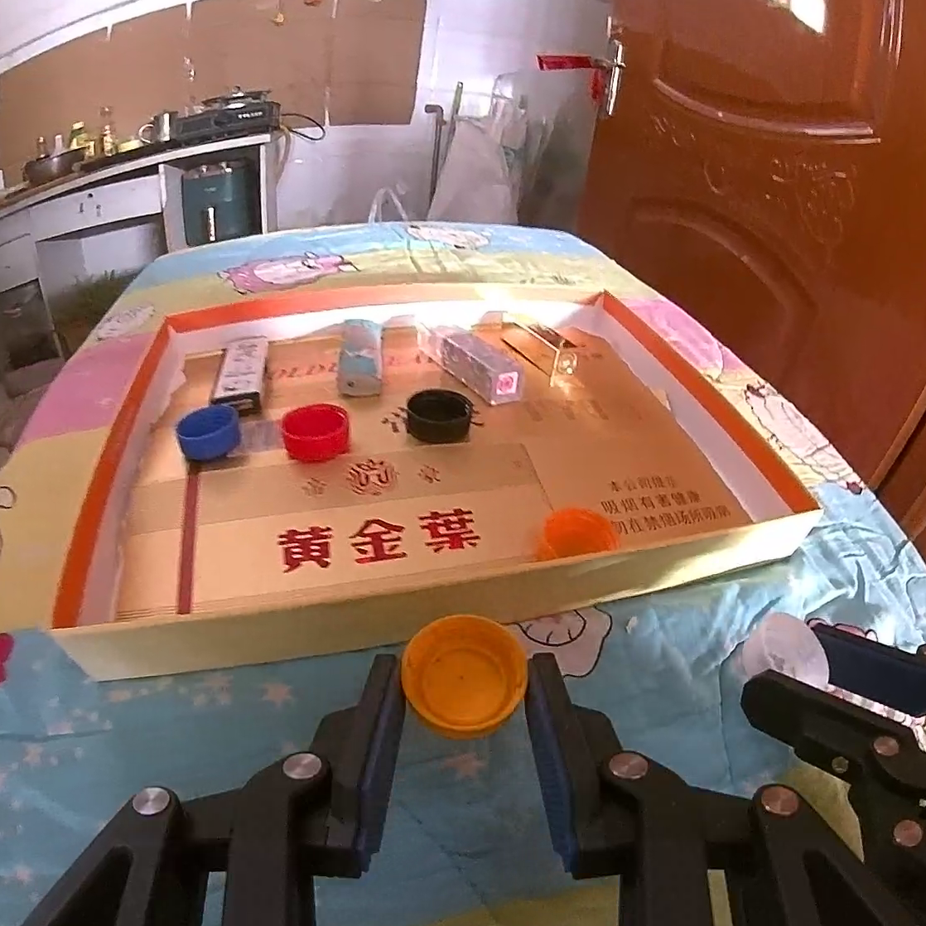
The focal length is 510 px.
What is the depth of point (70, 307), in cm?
128.5
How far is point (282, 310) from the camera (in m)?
0.28
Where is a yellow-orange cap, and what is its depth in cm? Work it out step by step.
Pixel: (465, 670)
Edges: (420, 630), (507, 717)
Size in the image = √((507 − 420)² + (717 − 630)²) = 123 px
Real size ≈ 3.0 cm
Depth = focal length × real size ÷ size in the image = 510 × 3.0 ÷ 123 = 12.4 cm
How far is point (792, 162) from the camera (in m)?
0.43
